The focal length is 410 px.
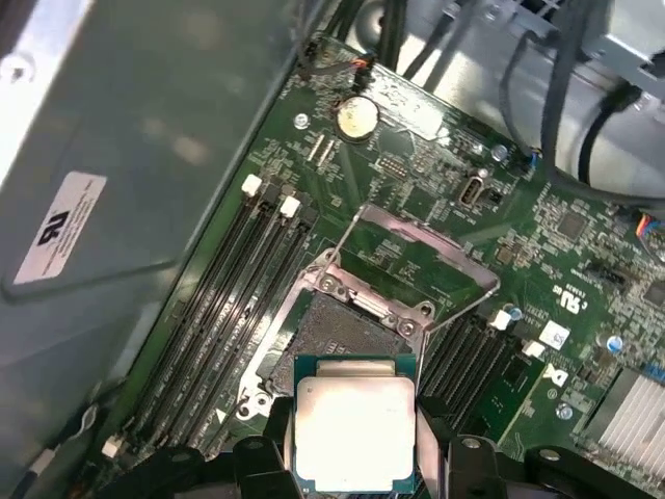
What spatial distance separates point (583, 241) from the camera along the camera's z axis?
0.21 metres

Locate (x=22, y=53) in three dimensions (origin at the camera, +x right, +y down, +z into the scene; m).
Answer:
(-0.046, -0.030, 0.060)

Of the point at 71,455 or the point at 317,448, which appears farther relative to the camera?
the point at 71,455

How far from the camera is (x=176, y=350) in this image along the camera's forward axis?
0.21 metres

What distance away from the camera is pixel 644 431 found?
21.0 cm

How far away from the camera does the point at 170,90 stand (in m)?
0.11

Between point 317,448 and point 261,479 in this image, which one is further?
point 317,448

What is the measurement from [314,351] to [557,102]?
15.4 cm

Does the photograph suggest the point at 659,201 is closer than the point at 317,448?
No

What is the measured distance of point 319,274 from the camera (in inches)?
8.22

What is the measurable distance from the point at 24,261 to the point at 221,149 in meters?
0.10

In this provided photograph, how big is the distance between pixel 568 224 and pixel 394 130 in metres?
0.10

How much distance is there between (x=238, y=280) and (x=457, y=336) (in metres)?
0.12

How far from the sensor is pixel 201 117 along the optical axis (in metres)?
0.14

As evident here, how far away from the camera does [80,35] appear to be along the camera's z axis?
62mm

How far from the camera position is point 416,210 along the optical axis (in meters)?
0.21

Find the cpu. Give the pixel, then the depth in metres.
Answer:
(353, 428), 0.147 metres

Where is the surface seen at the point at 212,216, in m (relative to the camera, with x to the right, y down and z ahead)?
(-0.061, -0.020, 0.212)

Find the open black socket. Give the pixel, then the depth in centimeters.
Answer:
[343, 331], 21.2 centimeters
